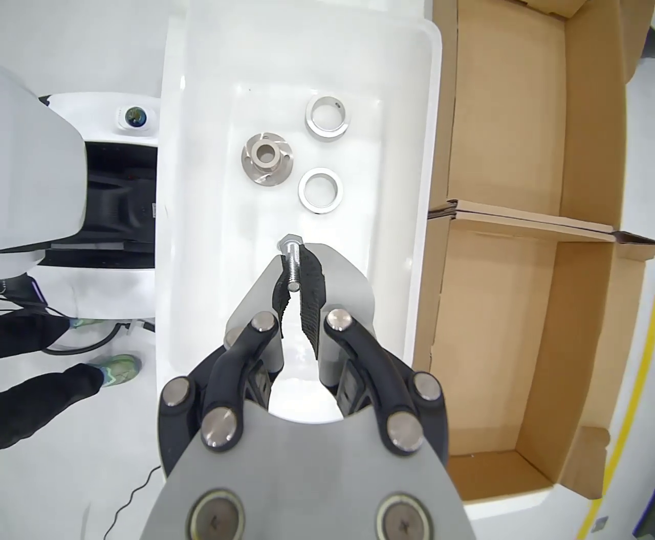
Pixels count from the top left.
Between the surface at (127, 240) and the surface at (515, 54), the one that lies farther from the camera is the surface at (127, 240).
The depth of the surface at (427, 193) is 19.2 cm.
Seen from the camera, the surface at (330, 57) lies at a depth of 26.5 cm.
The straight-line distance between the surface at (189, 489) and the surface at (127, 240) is 76.6 cm.
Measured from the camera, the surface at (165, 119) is 26.3 cm away.
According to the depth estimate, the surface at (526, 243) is 30.2 cm from the camera.
